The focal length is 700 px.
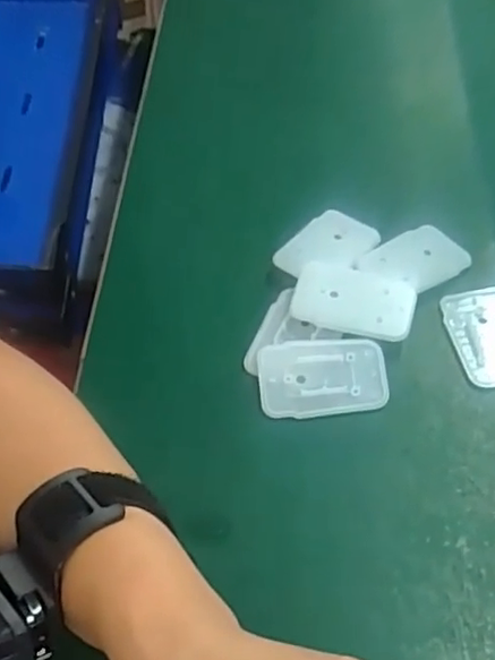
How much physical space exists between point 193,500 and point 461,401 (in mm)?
155

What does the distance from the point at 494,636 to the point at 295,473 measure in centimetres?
12.3

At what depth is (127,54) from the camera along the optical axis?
3.071 ft

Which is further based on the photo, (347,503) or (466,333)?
(466,333)

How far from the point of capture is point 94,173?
87.1 centimetres

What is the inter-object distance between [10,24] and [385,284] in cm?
73.9

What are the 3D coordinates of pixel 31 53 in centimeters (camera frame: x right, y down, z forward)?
(-25.1, -31.5, 89.6)

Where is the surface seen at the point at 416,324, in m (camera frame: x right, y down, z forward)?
(0.099, -0.001, 0.405)

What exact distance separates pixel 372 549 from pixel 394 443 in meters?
0.06

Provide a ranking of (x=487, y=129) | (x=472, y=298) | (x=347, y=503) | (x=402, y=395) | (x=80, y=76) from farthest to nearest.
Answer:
(x=80, y=76)
(x=487, y=129)
(x=472, y=298)
(x=402, y=395)
(x=347, y=503)

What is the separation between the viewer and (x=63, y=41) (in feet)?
3.07

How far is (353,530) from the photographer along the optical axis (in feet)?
1.09

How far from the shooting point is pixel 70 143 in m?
0.90

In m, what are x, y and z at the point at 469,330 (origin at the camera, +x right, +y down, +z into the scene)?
(0.129, 0.002, 0.401)

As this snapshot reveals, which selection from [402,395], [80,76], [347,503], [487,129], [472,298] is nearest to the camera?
[347,503]

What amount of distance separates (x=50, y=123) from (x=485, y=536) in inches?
29.40

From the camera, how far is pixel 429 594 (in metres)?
0.31

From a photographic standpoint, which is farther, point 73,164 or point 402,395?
point 73,164

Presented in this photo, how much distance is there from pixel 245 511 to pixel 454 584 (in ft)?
0.35

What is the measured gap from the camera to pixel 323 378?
37.8 centimetres

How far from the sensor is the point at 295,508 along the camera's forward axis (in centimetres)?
34.3

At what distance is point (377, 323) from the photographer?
39.3cm
